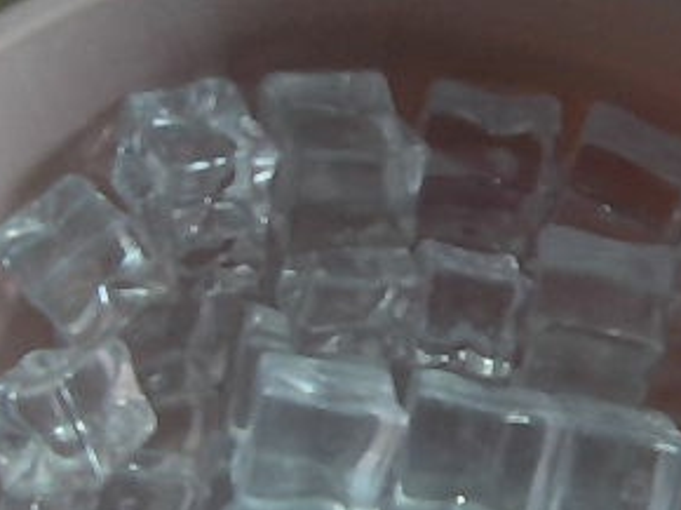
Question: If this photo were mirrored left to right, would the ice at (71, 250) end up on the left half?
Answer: no

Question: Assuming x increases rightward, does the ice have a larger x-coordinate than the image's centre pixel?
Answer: no

